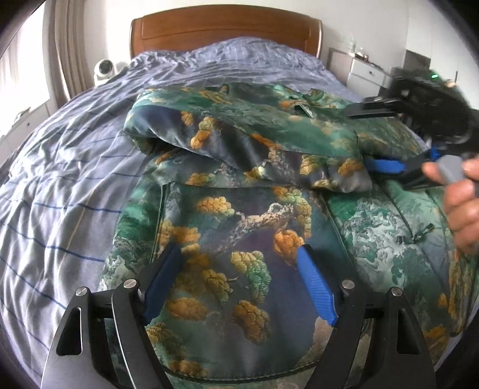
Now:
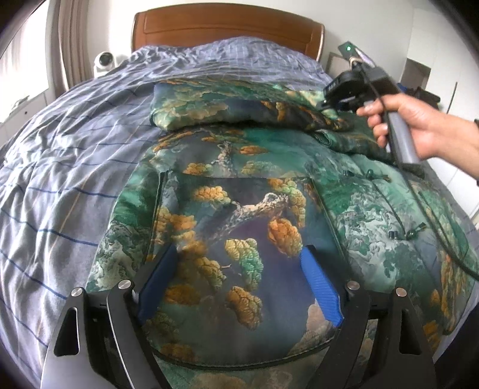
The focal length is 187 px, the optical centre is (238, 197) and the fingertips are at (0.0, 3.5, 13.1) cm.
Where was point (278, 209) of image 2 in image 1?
[284, 220]
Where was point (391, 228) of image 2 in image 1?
[399, 233]
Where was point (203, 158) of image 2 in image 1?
[205, 168]
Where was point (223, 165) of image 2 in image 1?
[226, 174]
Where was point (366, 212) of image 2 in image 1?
[373, 217]
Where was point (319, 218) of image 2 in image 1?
[326, 226]
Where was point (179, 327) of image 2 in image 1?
[186, 344]
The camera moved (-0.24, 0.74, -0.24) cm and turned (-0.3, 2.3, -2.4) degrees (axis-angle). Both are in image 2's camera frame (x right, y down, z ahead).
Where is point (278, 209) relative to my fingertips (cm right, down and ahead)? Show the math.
Match in image 1: (284, 220)
Lens distortion: too large to triangulate
Depth by eye ≈ 13.2 cm
Right of the camera = (x - centre x) × depth / focal length = (278 - 238) × 13.2 / 187 = 2.8 cm
Down from the camera = (y - centre y) × depth / focal length = (209 - 197) × 13.2 / 187 = 0.8 cm
Offset = (right, down, depth) - fingertips = (2.8, 0.8, 13.2) - (0.0, 3.5, 13.1) = (2.8, -2.7, 0.1) cm
Between the fingers? no
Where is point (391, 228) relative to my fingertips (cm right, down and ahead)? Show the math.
Match in image 1: (399, 233)
Lens distortion: too large to triangulate
Depth by eye ≈ 11.5 cm
Right of the camera ≈ 12.8 cm
Down from the camera ≈ 2.6 cm
Offset = (right, down, depth) - fingertips = (12.8, 2.6, 11.5) - (0.0, 3.5, 13.1) = (12.8, -0.9, -1.6) cm
Between the fingers? no
